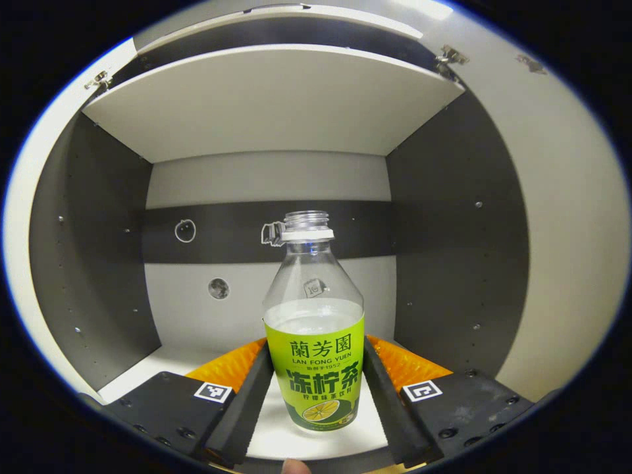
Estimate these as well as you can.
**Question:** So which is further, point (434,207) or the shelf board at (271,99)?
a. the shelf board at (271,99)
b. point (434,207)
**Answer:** b

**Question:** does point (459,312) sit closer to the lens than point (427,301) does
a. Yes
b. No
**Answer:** a

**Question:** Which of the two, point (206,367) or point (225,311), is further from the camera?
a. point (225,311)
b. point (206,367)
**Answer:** a

